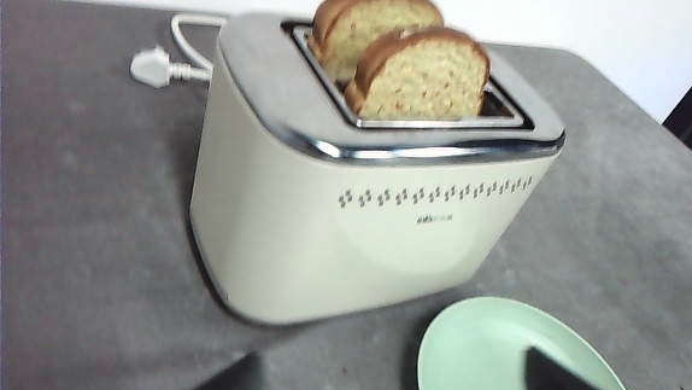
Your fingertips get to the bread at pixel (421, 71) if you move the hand 0.016 m to the right, 0.044 m up and 0.261 m forward.
